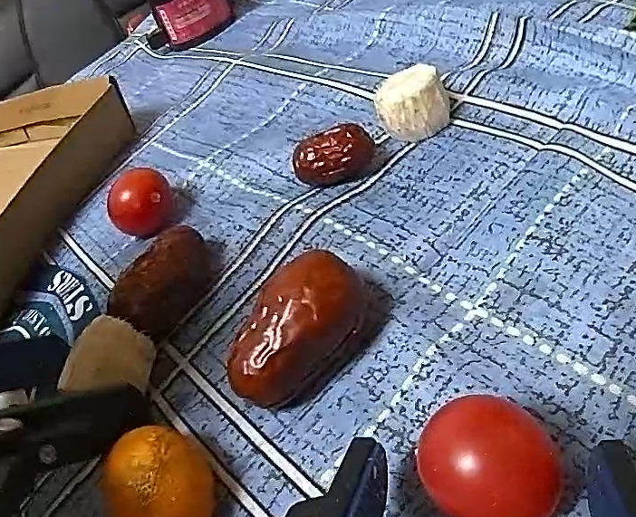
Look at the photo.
depth reading for the point at (75, 400): 142 millimeters
deeper of the point at (504, 406) and the point at (86, 479): the point at (86, 479)
the point at (121, 316) range from camera: 186 millimeters
farther-by the point at (91, 45) vs the point at (617, 510): 987 millimeters
